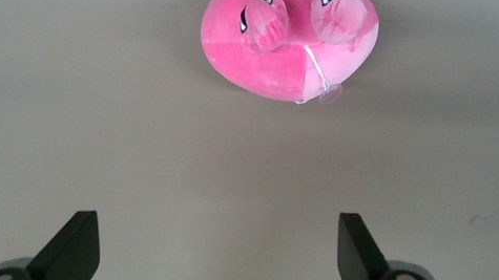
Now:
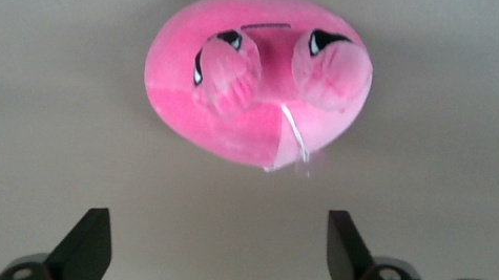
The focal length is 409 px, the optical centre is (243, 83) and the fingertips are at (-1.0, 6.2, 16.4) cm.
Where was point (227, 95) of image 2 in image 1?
[265, 34]
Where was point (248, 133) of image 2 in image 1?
[281, 70]
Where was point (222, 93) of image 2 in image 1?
[261, 33]
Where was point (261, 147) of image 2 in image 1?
[291, 81]
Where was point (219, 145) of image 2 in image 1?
[260, 83]
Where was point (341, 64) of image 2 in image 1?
[344, 8]
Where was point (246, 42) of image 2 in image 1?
out of view
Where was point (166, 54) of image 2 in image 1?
[217, 16]
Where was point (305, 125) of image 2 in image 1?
[323, 61]
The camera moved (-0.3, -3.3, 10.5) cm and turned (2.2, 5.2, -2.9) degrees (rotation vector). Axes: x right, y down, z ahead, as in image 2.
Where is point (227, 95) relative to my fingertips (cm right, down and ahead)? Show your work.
Same point in image 1: (265, 34)
Lens distortion: small
With the camera's turn undone = (265, 34) rotated by (-2.2, -5.2, 2.9) degrees = (230, 50)
Parallax in y = 50 - 95 = -45 px
Pixels from centre = 50 - 83 = -33 px
Depth = (focal length · move down - pixels from centre · move ahead) / parallax = (409 · (-3.3) - (-33) · 10.5) / (-45) = (-1349.7 - (-346.5)) / (-45) = -1003.2 / (-45) = 22.3 cm
Right of the camera = (x - centre x) · depth / focal length = (227 - 243) · 22.3 / 409 = -0.9 cm
Down from the camera = (y - centre y) · depth / focal length = (95 - 83) · 22.3 / 409 = 0.7 cm
From the fingertips = (right, down, depth) - fingertips = (-0.9, 0.7, 22.3) - (-1.0, 6.2, 16.4) = (0.1, -5.5, 5.9) cm
Would closing now pinch that exact spot? no
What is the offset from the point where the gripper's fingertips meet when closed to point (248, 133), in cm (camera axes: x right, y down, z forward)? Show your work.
Same point in image 1: (281, 70)
Lens distortion: small
With the camera's turn undone = (281, 70) rotated by (-2.2, -5.2, 2.9) degrees = (244, 87)
Parallax in y = 87 - 133 = -46 px
Pixels from centre = 87 - 83 = 4 px
Depth = (focal length · move down - pixels from centre · move ahead) / parallax = (409 · (-3.3) - 4 · 10.5) / (-46) = (-1349.7 - 42) / (-46) = -1391.7 / (-46) = 30.3 cm
Right of the camera = (x - centre x) · depth / focal length = (248 - 243) · 30.3 / 409 = 0.4 cm
Down from the camera = (y - centre y) · depth / focal length = (133 - 83) · 30.3 / 409 = 3.7 cm
From the fingertips = (right, down, depth) - fingertips = (0.4, 3.7, 30.3) - (-1.0, 6.2, 16.4) = (1.4, -2.5, 13.9) cm
Would closing now pinch that exact spot? no
